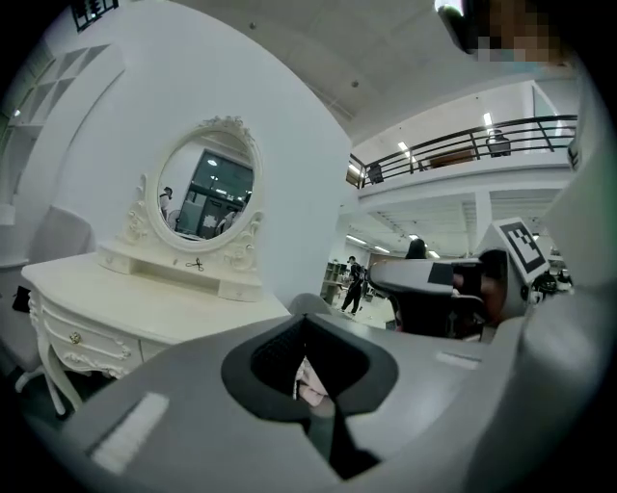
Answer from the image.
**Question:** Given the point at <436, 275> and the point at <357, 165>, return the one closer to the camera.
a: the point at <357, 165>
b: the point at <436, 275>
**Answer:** b: the point at <436, 275>

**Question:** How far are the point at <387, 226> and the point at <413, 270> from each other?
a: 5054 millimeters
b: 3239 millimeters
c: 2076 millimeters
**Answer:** a: 5054 millimeters

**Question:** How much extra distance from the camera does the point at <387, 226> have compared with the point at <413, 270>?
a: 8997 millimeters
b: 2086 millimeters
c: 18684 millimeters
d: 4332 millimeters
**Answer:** d: 4332 millimeters

